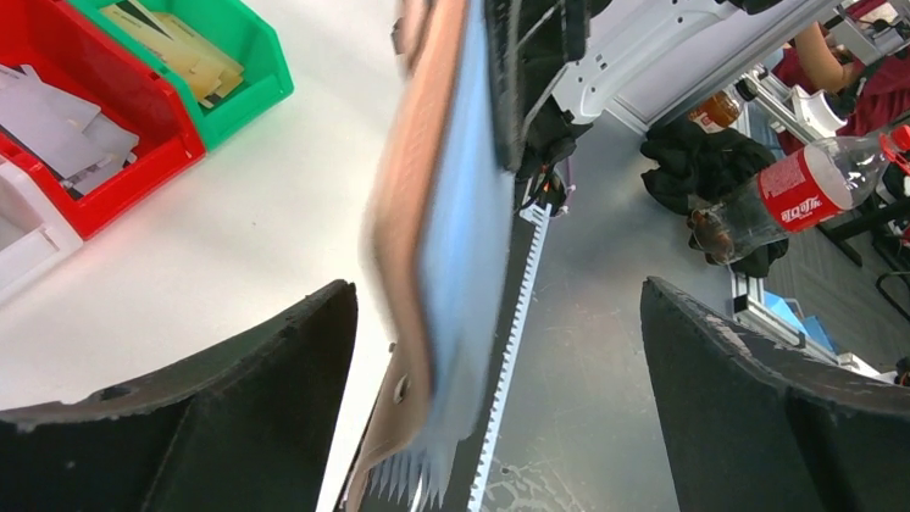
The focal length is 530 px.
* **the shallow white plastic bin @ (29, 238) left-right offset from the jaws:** left by 32.0 cm
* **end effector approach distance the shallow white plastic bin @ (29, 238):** 13.9 cm
